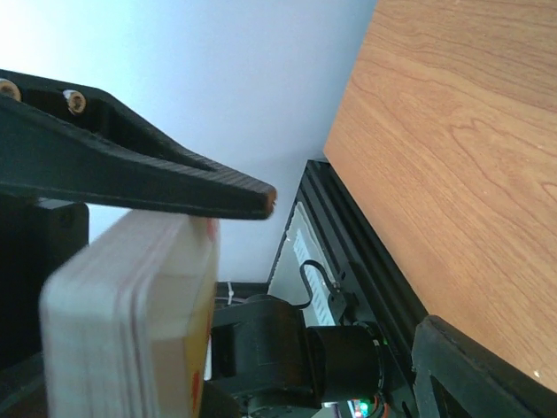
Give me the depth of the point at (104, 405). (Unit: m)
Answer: About 0.040 m
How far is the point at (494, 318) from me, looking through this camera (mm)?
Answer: About 209 mm
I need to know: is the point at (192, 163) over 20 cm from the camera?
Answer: No
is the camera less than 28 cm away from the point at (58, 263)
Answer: Yes
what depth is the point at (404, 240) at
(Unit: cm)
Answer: About 29.7 cm
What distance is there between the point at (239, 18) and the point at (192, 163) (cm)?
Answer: About 37.1 cm
